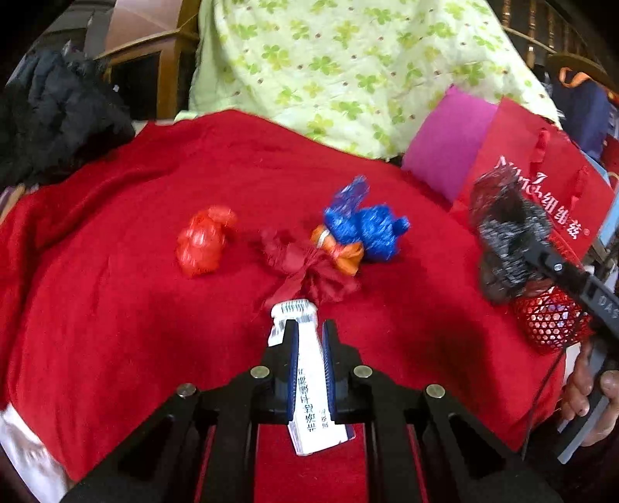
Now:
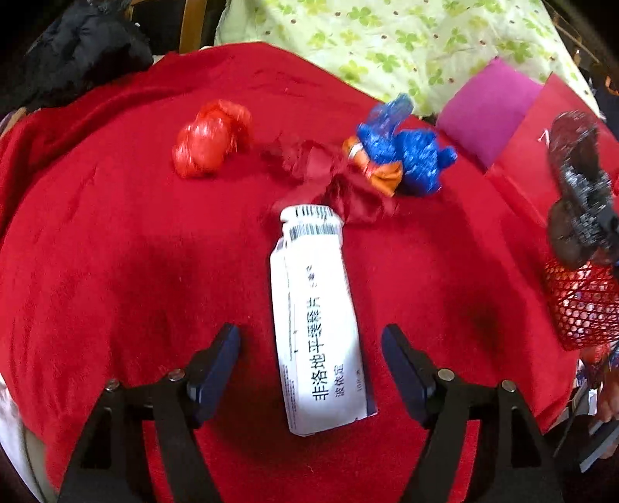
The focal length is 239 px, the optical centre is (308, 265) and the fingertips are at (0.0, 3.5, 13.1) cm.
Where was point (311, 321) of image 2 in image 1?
[300, 384]
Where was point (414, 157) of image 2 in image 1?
[372, 234]
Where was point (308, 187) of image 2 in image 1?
[288, 283]
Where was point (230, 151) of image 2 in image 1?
[223, 249]
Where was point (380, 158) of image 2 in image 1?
[344, 238]
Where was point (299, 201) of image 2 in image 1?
[283, 298]
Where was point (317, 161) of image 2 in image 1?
[293, 255]
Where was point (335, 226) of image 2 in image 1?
[310, 314]
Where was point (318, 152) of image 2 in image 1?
[294, 247]
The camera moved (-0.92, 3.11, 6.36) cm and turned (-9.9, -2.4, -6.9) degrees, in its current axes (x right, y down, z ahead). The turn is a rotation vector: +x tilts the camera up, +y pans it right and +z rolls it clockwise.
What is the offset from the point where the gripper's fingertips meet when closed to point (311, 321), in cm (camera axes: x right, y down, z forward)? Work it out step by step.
Match in image 1: (300, 384)
Lens distortion: too large to triangulate
Depth ≈ 11.0 cm
Right of the camera = (x - centre x) · depth / focal length = (311 - 308) · 11.0 / 239 = 0.1 cm
Down from the camera = (y - centre y) · depth / focal length = (321 - 265) · 11.0 / 239 = 2.6 cm
Offset = (right, down, depth) - fingertips = (0.1, 2.6, 11.0) - (0.0, 3.5, 13.1) = (0.1, -0.9, -2.1) cm
Between the fingers? maybe
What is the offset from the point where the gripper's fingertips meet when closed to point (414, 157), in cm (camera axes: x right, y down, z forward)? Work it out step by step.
Match in image 1: (372, 234)
Lens distortion: too large to triangulate
Depth ≈ 19.3 cm
Right of the camera ≈ 10.0 cm
Down from the camera ≈ -10.2 cm
Offset = (right, down, depth) - fingertips = (10.0, -10.2, 19.3) - (0.0, 3.5, 13.1) = (10.0, -13.7, 6.2) cm
Between the fingers? no
